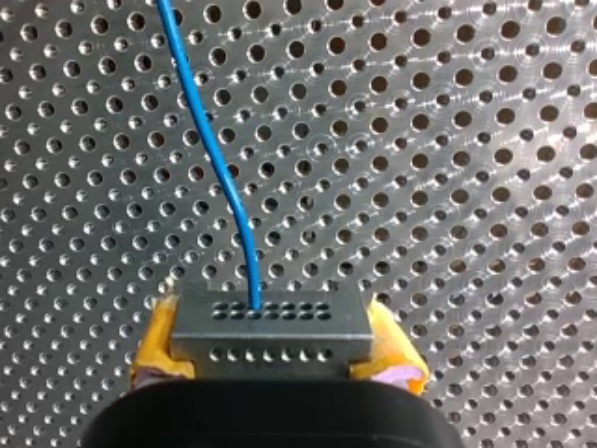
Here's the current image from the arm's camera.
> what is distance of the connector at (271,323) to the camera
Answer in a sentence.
The range from the camera to the connector at (271,323) is 11.6 centimeters.
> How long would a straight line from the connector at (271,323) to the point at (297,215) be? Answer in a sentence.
The real-world distance between the connector at (271,323) and the point at (297,215) is approximately 19.8 centimeters.
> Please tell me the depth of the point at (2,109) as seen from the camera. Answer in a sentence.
The image puts the point at (2,109) at a depth of 30.8 centimeters.
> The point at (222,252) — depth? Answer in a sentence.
The distance from the camera to the point at (222,252) is 32.8 centimeters.
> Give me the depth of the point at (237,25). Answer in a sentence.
From the lens, the point at (237,25) is about 28.2 centimeters away.
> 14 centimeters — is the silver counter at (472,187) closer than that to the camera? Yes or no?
No
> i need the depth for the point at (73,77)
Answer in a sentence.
From where the picture was taken, the point at (73,77) is about 29.8 centimeters away.
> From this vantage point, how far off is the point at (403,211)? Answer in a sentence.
The image puts the point at (403,211) at a depth of 30.7 centimeters.
